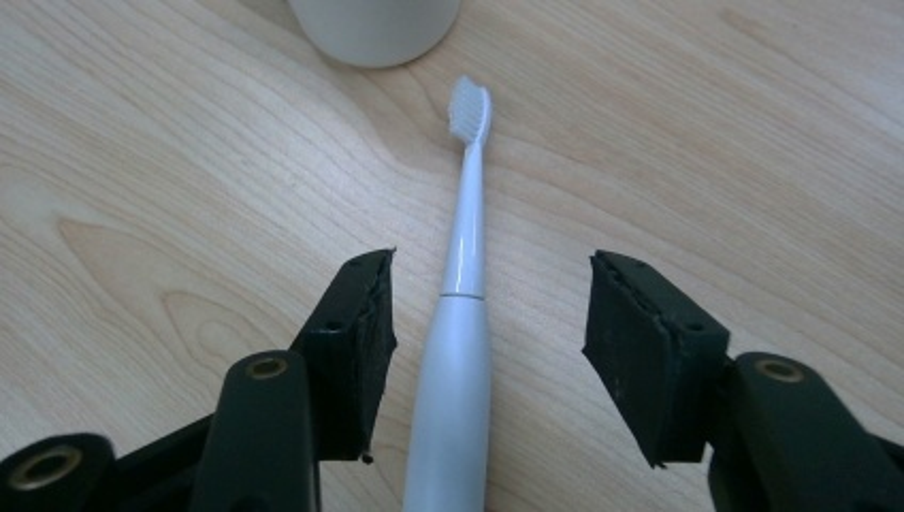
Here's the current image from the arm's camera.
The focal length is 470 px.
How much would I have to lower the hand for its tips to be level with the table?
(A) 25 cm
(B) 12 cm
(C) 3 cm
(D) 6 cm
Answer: D
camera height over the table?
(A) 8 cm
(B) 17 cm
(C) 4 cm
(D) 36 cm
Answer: B
